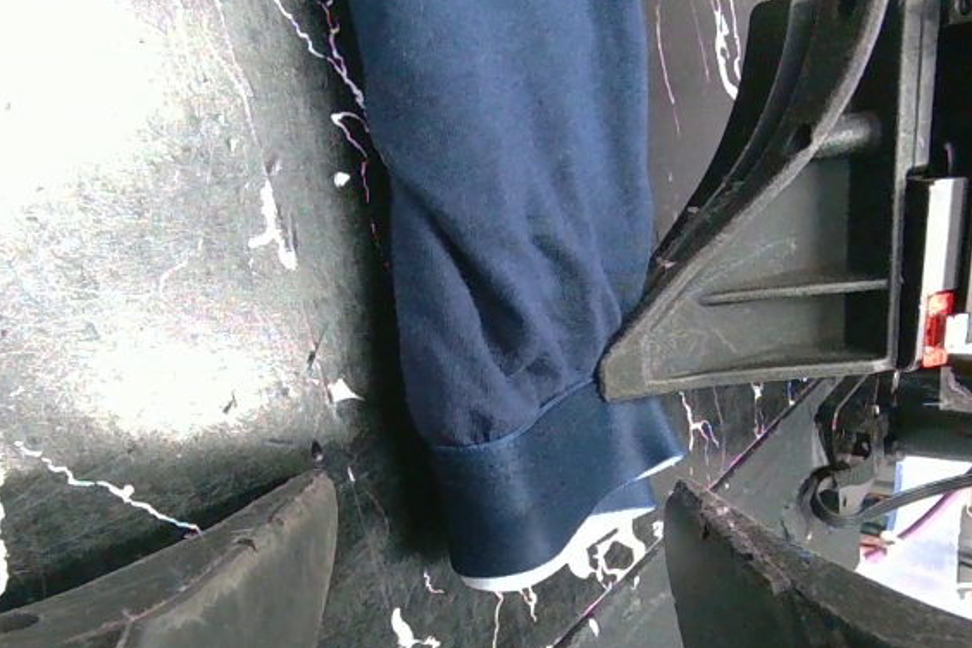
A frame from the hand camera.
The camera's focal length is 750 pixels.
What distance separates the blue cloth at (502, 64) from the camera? 6.1 inches
